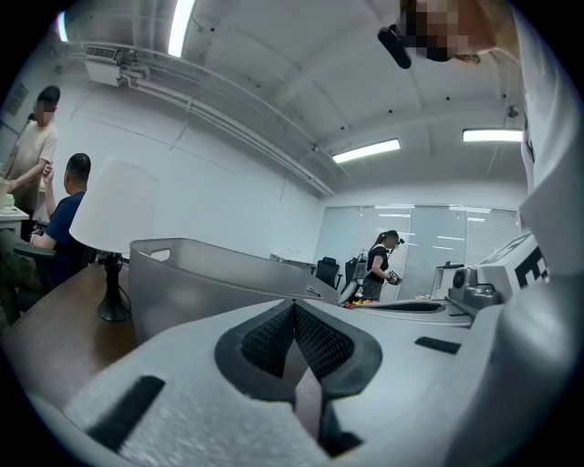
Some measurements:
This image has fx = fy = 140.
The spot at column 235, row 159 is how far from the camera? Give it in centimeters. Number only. 247.2
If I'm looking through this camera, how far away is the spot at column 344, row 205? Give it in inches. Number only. 132.4
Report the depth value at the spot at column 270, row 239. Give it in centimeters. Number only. 309.0
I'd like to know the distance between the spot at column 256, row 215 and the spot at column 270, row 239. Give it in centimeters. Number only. 62.3
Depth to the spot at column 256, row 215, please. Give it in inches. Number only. 112.4
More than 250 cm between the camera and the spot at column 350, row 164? Yes
